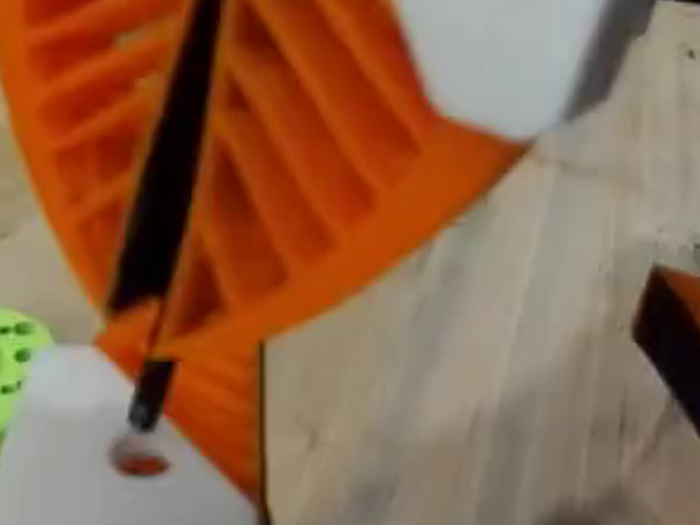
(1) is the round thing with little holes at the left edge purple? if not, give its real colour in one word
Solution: green
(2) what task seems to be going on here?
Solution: it looks like a gripper with ribbed orange fingers is handling something over a wooden surface, but the exact task isn't clear.
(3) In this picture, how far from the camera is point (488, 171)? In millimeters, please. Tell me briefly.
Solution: Roughly 105 mm from the viewpoint.
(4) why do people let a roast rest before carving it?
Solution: resting helps the meat hold on to its juices when it's cut.
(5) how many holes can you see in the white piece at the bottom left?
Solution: there's one hole visible in it.
